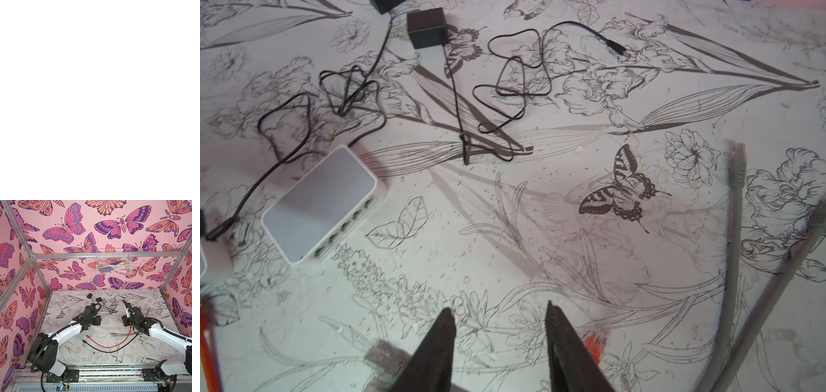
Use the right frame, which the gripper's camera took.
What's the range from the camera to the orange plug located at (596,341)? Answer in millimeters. 210
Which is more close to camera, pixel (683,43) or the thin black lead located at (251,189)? thin black lead located at (251,189)
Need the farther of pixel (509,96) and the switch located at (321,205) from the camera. pixel (509,96)
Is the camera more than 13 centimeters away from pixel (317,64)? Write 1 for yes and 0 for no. 1
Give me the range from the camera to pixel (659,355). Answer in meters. 0.208
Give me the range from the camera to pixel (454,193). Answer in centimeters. 24.9
